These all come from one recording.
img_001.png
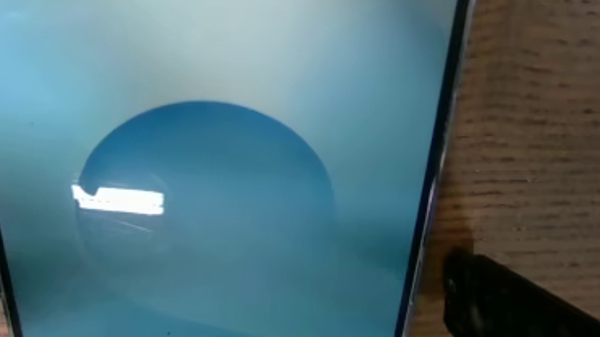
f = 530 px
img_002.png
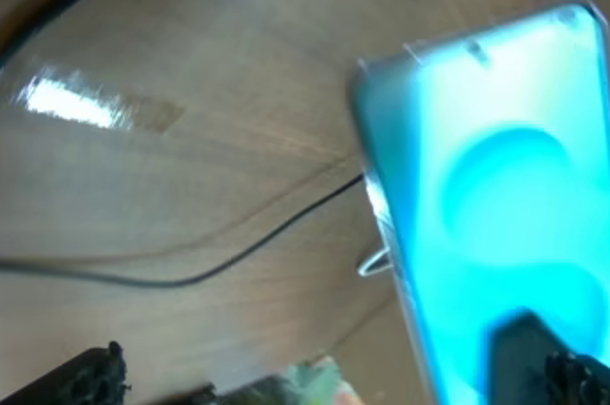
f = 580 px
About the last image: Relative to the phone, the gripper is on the left.
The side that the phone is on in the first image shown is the left.
